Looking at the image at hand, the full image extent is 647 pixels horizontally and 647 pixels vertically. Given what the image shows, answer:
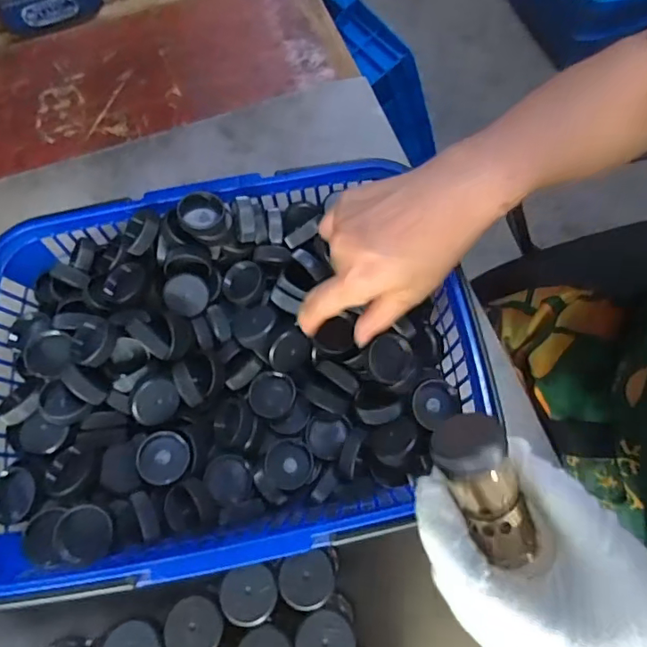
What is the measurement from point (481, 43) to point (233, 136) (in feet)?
3.431

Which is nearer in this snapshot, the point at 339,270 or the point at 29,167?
the point at 339,270

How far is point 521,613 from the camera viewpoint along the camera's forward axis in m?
0.208

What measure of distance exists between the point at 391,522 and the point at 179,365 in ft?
0.623

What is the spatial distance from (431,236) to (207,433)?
0.218m

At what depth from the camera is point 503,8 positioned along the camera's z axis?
4.092 ft

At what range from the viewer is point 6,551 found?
339 millimetres

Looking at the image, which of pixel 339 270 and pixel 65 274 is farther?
pixel 65 274

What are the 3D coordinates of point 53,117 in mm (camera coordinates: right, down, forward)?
(-295, -227, 545)

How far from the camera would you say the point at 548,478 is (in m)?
0.239

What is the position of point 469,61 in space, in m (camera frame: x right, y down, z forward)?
(0.382, -0.687, 1.251)

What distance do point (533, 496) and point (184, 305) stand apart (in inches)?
10.59

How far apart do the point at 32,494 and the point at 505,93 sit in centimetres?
131.8

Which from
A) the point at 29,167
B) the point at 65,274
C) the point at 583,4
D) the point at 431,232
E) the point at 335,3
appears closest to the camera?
the point at 431,232

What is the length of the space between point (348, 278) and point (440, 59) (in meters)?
1.210

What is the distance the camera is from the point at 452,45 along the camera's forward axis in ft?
4.145

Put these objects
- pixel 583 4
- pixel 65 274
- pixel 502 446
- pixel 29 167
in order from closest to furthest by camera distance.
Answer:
pixel 502 446 → pixel 65 274 → pixel 29 167 → pixel 583 4

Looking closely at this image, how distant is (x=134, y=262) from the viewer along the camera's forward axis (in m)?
0.393

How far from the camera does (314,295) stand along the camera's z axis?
0.320m

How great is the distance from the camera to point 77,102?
1.802ft

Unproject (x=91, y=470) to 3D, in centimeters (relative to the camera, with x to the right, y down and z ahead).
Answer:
(-15.7, 9.9, 35.9)

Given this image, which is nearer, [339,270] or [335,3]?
[339,270]

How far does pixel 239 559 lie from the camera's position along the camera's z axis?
304mm
